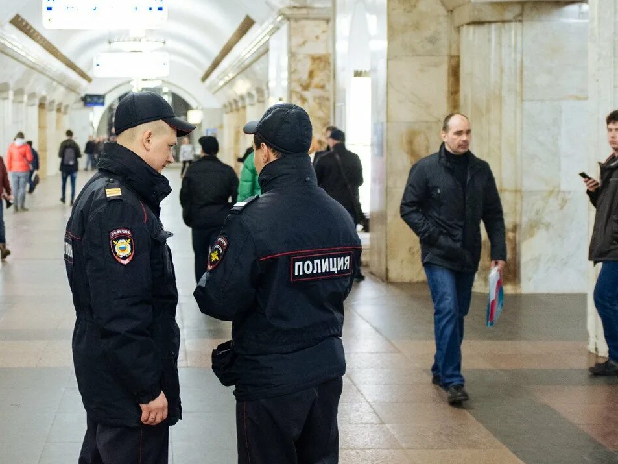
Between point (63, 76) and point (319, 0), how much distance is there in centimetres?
2275

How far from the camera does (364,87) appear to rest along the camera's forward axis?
65.5 feet

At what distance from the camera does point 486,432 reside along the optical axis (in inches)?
233

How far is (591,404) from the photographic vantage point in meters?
6.56

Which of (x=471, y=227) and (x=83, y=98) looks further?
(x=83, y=98)

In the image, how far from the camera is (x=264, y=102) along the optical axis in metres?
32.1

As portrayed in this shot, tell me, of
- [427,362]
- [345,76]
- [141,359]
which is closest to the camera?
[141,359]

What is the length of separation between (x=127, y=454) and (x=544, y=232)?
27.8 ft

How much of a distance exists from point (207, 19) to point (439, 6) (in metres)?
23.9

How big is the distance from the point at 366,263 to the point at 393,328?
15.8 feet

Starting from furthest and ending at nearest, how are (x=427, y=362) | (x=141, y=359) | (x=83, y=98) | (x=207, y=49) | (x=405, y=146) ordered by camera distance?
1. (x=83, y=98)
2. (x=207, y=49)
3. (x=405, y=146)
4. (x=427, y=362)
5. (x=141, y=359)

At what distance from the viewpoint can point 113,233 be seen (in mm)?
3275

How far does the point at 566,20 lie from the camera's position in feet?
36.9

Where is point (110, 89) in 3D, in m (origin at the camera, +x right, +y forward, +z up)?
(-10.31, 59.62, 7.43)

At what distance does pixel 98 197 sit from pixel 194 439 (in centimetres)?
255

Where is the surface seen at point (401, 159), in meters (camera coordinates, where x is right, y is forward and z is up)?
(0.97, 12.26, 0.76)

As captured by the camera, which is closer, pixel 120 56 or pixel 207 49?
pixel 120 56

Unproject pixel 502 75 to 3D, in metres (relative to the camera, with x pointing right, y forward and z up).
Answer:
(1.86, 11.29, 1.51)

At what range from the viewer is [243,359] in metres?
3.57

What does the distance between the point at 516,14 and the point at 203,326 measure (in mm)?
4449

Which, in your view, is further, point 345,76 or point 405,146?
point 345,76

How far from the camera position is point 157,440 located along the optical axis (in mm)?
3435

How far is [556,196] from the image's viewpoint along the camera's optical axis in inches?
447
